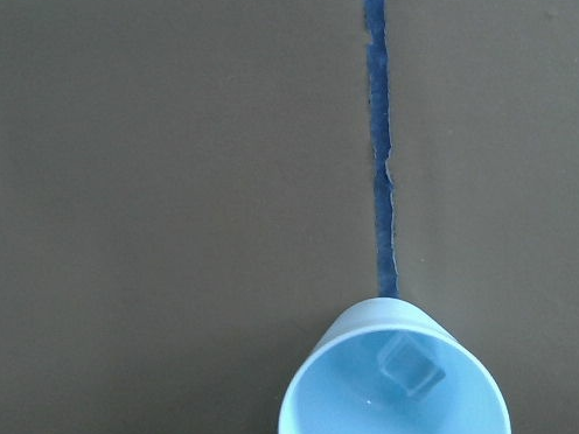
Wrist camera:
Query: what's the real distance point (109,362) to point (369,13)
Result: It comes to 8.5 inches.
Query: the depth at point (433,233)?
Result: About 10.0 inches from the camera.
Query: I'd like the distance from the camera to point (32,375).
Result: Close to 11.3 inches.
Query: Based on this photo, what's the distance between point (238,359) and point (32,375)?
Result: Roughly 4.3 inches.
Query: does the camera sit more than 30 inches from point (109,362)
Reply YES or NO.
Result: NO
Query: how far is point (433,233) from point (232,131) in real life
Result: Around 4.3 inches, point to point.
